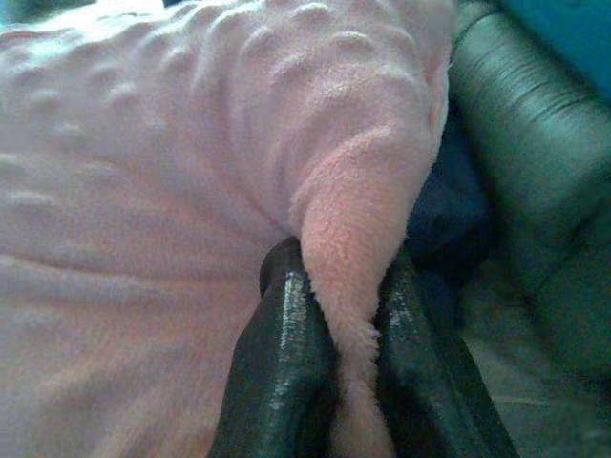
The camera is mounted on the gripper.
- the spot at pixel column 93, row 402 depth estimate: 8.2 cm
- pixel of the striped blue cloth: No striped blue cloth in this image
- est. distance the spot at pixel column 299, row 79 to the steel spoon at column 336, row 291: Not in view
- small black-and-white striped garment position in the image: Can't see any small black-and-white striped garment
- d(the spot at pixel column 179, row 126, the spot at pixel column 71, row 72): 4.8 cm
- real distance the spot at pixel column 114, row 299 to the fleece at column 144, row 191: 3.3 cm
